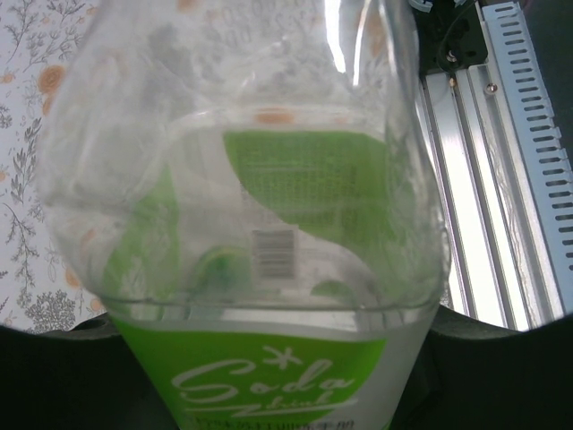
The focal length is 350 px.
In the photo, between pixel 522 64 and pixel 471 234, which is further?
pixel 522 64

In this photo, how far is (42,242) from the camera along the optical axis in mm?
388

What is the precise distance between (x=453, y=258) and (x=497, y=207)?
64 mm

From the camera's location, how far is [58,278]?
375 mm

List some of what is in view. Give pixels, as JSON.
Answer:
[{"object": "green-label bottle", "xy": [268, 224]}]

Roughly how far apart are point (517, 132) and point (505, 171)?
0.04m

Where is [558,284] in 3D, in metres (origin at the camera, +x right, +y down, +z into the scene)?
(0.239, 0.060, 0.302)

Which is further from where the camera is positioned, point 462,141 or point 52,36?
point 52,36

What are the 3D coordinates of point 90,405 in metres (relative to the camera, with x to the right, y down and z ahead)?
(-0.023, 0.022, 0.041)

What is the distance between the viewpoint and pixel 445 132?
35.0 centimetres

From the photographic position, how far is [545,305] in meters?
0.30

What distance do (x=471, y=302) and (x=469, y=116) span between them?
183mm

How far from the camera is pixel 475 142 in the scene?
1.124 feet

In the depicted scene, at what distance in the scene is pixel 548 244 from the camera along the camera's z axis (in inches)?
12.23

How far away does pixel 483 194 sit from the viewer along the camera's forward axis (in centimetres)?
33.0

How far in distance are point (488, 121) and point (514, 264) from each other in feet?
0.47

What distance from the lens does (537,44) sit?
357mm

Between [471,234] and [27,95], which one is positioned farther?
[27,95]
